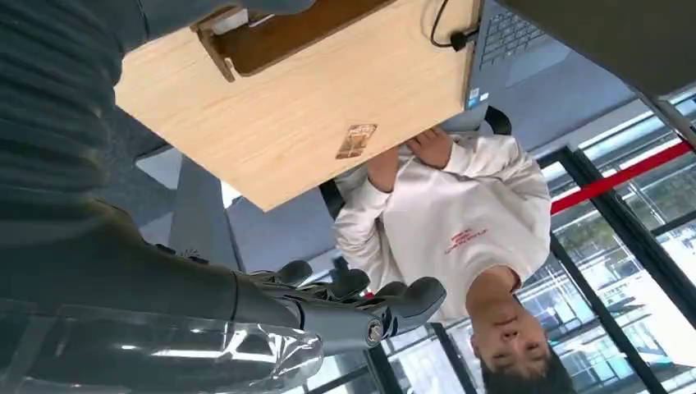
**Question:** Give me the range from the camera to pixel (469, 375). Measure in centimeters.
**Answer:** 311.6 cm

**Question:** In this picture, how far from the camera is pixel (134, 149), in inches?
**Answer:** 54.9 in

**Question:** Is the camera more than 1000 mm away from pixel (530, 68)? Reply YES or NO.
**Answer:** NO

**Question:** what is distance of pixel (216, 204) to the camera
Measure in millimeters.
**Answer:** 1440 mm

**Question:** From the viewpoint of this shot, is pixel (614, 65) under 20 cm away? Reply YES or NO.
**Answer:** NO

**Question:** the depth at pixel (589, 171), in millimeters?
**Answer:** 3312 mm

